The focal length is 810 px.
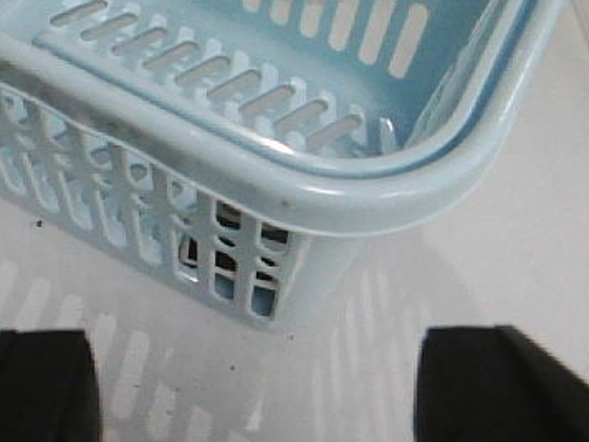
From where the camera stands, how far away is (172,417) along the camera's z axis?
0.377 metres

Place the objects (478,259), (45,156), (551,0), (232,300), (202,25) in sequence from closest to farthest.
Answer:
(551,0) < (45,156) < (232,300) < (478,259) < (202,25)

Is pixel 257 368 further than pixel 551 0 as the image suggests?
Yes

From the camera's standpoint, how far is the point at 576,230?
0.461m

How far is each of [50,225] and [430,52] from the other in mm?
218

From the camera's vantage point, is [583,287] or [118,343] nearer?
[118,343]

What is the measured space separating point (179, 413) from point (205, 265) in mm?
75

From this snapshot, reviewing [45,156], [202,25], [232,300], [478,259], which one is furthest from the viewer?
[202,25]

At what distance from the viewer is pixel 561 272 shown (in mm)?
446

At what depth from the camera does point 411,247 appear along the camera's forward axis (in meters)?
0.441

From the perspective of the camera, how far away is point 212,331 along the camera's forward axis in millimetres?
401

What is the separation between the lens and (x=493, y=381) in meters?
0.101

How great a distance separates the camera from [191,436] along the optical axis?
37.5 centimetres

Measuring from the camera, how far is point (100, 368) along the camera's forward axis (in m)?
0.384

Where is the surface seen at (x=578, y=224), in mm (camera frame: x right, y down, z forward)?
(155, 1, 464)

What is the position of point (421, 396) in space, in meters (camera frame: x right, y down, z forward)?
(0.017, 0.024, 0.114)

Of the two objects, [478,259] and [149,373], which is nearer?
[149,373]

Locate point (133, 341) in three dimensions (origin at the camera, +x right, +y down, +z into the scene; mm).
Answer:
(-78, 58, 392)

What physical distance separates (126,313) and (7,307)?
0.058m

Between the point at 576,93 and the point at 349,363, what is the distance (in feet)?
0.771

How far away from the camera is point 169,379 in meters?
0.385

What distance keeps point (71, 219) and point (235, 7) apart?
169 mm

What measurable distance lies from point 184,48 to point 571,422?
16.67 inches
